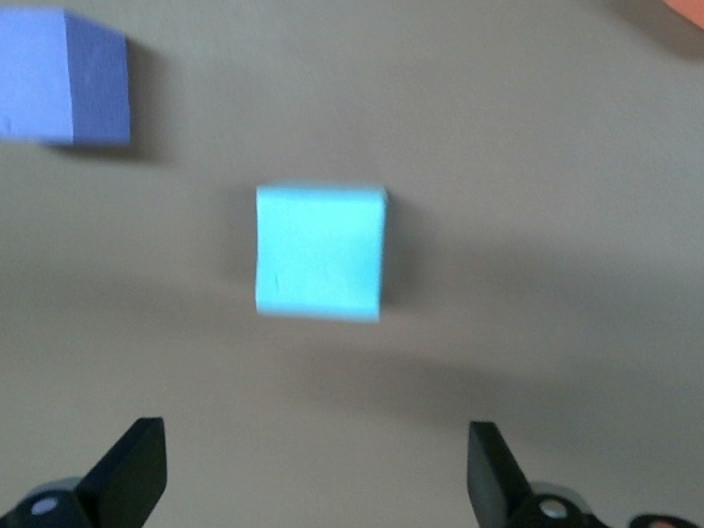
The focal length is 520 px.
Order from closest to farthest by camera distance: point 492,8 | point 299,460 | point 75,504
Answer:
point 75,504 → point 492,8 → point 299,460

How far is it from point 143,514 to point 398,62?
9.65 inches

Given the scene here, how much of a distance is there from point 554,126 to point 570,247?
0.071 metres

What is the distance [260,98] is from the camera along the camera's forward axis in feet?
0.965

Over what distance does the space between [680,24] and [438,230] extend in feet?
0.558

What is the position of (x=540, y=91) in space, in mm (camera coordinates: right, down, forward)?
(105, -96, 282)

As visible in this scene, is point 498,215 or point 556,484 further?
point 556,484

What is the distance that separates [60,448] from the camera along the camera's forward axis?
0.357 meters

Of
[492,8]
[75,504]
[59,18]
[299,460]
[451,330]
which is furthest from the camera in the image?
[299,460]

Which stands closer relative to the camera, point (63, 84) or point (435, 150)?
point (63, 84)

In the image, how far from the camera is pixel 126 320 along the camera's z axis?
332 millimetres

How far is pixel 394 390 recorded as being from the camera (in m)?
0.329

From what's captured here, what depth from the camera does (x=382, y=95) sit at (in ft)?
0.948

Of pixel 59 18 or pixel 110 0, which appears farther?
pixel 110 0

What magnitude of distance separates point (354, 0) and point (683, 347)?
0.281m

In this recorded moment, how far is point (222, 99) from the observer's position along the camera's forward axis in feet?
0.970

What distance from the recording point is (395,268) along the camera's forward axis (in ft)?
1.021

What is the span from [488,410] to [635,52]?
8.85 inches

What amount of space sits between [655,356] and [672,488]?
0.300 feet

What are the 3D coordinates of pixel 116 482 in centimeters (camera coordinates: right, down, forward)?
(-5.5, 5.1, 12.1)

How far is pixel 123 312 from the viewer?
0.331m

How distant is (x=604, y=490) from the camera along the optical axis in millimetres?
334

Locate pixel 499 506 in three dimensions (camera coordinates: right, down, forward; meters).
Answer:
(0.034, 0.055, 0.119)
